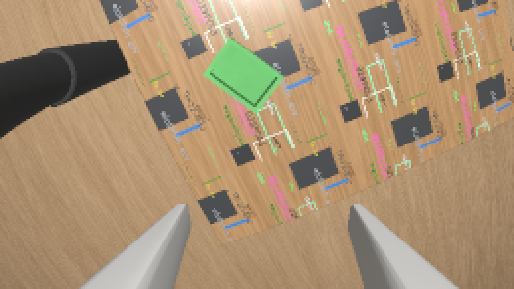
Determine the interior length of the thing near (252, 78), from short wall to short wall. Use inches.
about 3 in

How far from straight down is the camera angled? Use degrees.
about 20°

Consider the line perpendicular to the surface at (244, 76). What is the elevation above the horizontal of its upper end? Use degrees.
about 90°

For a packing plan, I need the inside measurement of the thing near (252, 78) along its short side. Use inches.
about 2 in

